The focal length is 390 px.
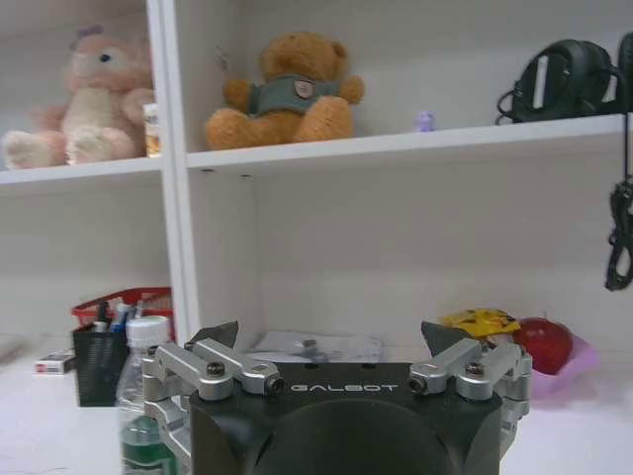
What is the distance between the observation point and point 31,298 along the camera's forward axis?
0.898m

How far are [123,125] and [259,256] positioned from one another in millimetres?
336

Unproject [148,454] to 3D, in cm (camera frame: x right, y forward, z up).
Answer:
(-13.5, 31.9, -17.8)

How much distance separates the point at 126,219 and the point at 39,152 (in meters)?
0.240

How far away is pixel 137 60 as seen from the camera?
0.683 metres

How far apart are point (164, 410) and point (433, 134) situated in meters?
0.392

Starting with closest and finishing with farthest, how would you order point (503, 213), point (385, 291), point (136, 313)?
point (136, 313) < point (503, 213) < point (385, 291)

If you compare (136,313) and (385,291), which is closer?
(136,313)

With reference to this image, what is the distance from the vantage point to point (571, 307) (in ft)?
2.103

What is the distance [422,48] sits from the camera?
0.653m

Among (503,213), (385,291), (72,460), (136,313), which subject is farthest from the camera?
(385,291)

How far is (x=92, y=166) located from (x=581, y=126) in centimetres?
60.8

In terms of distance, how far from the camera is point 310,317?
0.751 m

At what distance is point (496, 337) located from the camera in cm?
56.9

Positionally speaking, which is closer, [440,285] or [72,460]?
[72,460]

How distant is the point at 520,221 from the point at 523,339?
0.669 feet

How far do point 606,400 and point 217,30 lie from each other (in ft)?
2.505

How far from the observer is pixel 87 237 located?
33.22 inches

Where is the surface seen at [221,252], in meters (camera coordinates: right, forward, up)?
(-0.140, 0.603, -0.020)

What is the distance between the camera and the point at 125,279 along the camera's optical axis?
833mm

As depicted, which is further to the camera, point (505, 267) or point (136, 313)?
point (505, 267)

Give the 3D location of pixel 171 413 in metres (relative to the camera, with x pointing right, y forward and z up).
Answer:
(-0.059, 0.163, -0.073)

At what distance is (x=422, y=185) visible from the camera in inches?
26.52
